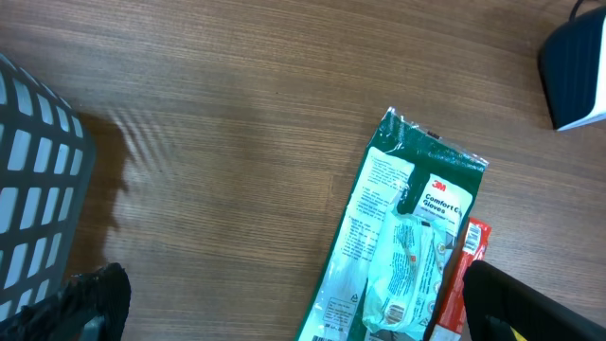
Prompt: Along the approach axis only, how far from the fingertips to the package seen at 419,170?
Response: 223 mm in the pointing direction.

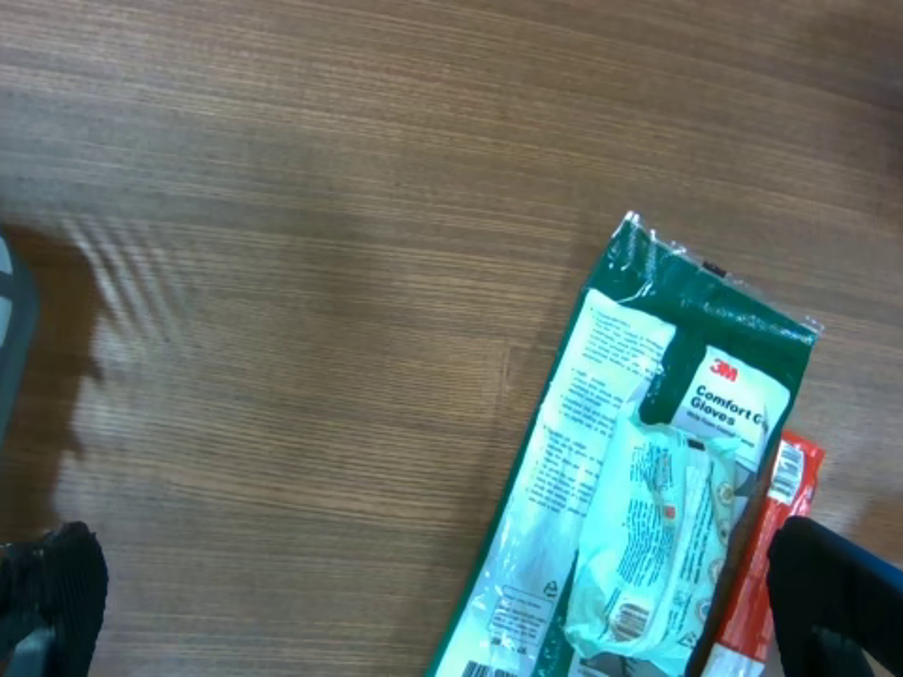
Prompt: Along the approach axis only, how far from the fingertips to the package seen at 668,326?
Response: 225 mm in the pointing direction.

